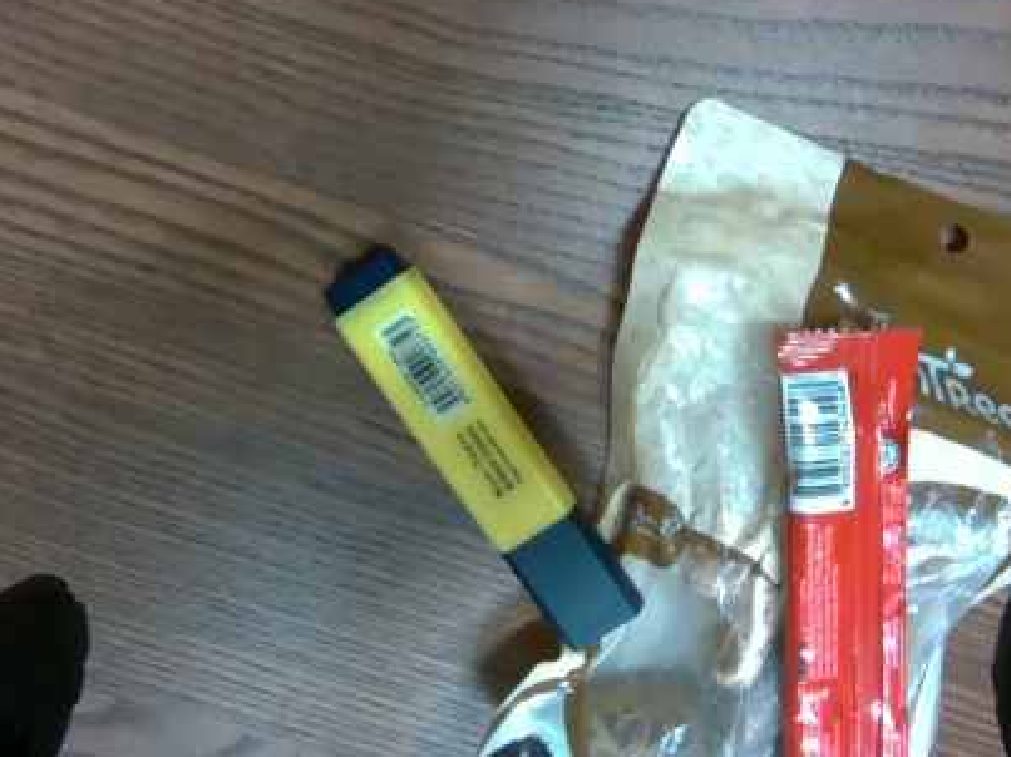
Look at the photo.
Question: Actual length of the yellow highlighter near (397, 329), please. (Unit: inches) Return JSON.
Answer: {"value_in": 4.6}

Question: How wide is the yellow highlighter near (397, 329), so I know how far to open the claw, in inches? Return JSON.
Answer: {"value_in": 1.0}

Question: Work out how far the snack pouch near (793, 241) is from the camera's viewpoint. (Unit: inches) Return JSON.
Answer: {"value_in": 8.0}

